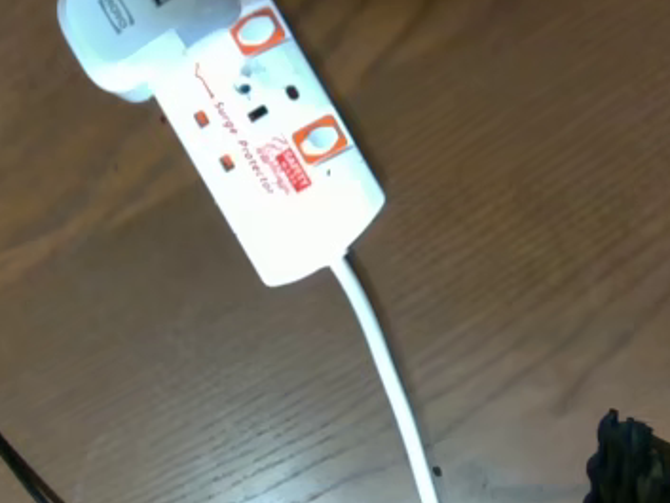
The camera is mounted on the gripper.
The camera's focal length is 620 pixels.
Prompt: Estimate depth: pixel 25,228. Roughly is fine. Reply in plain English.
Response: Pixel 25,228 is at a depth of 29 cm.

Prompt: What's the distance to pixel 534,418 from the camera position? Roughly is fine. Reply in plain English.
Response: Measured from the camera, pixel 534,418 is 30 cm away.

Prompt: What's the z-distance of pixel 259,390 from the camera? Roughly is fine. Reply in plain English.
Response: The photo places pixel 259,390 at a depth of 30 cm.

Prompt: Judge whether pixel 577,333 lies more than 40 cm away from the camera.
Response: no

